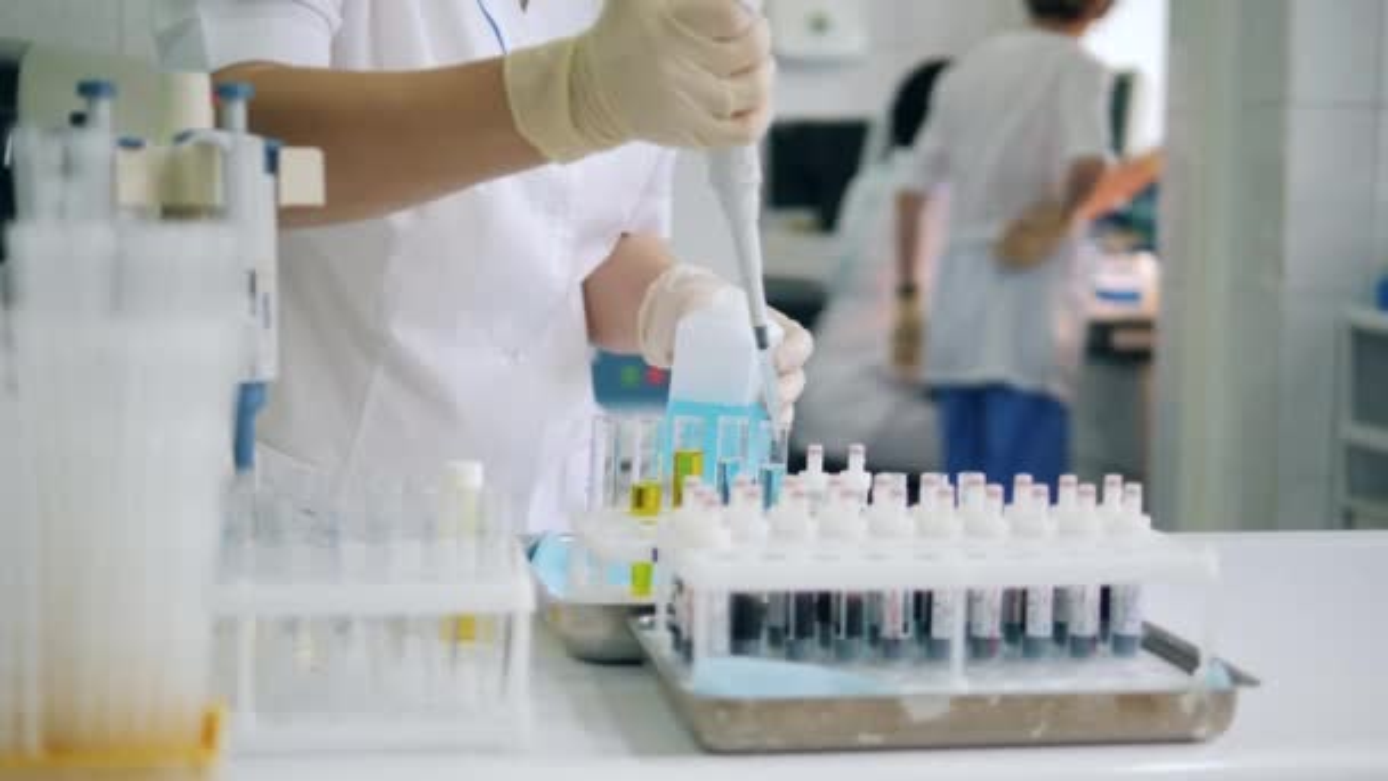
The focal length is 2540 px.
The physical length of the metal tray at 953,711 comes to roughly 0.3 m.
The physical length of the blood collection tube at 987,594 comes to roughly 0.1 m.
